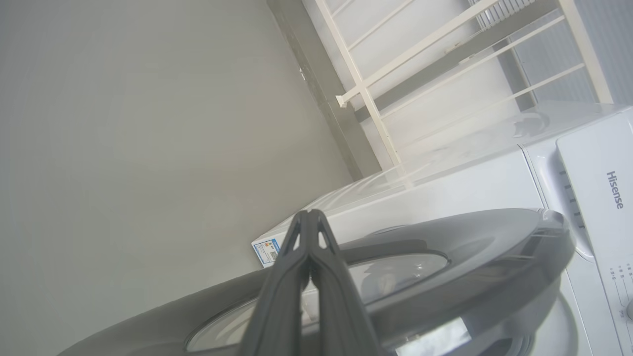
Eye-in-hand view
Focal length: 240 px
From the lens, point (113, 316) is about 44.6 cm away.
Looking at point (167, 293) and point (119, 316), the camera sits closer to point (119, 316).
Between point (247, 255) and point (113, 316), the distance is 31.0 cm.
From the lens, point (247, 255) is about 67.7 cm away.
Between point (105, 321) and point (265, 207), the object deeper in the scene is point (265, 207).
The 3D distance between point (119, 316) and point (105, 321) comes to 2.4 cm.
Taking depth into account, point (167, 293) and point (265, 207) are 33.5 cm apart.
